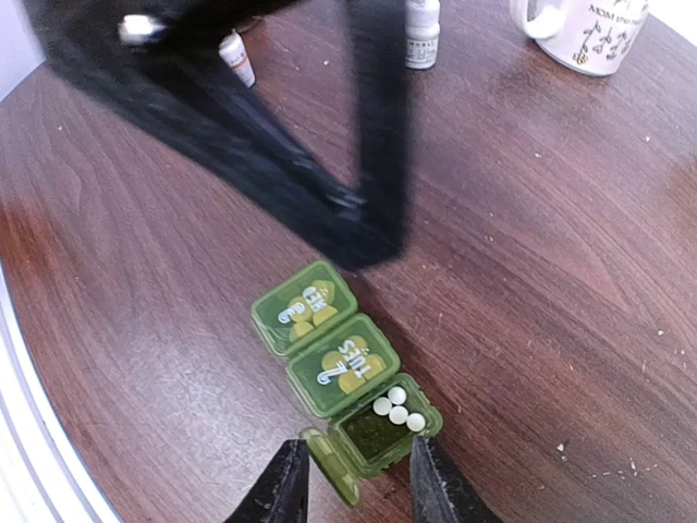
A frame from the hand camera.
If the white mug were in the middle of the frame, which direction, right or left, would the camera turn to put the labelled bottle located at x=429, y=27 there instead?
Left.
Setting something down next to the white mug but not between the labelled bottle located at x=429, y=27 and the white mug, which side of the white mug should it go, right or left?
Right.
